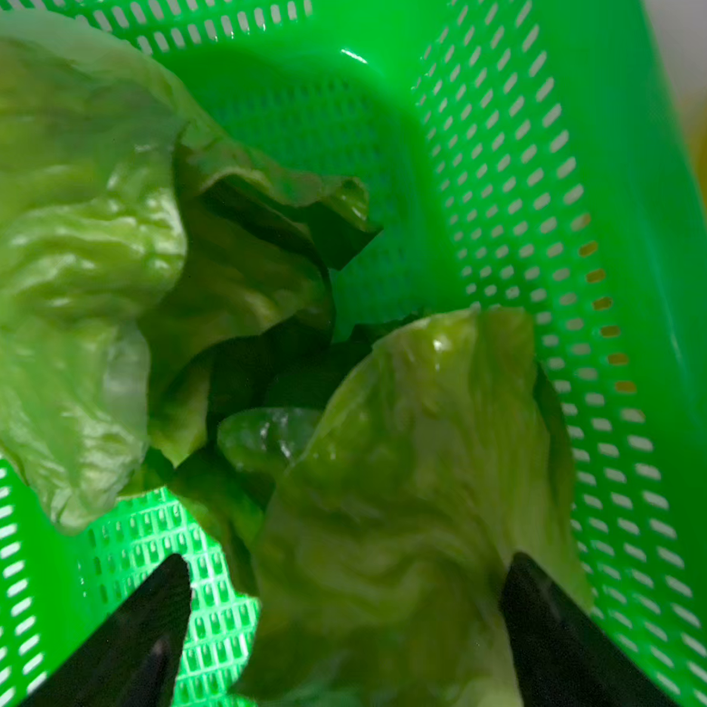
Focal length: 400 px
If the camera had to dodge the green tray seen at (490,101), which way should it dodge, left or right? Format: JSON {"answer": "left"}
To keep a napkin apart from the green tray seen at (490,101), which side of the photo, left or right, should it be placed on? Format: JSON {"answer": "left"}
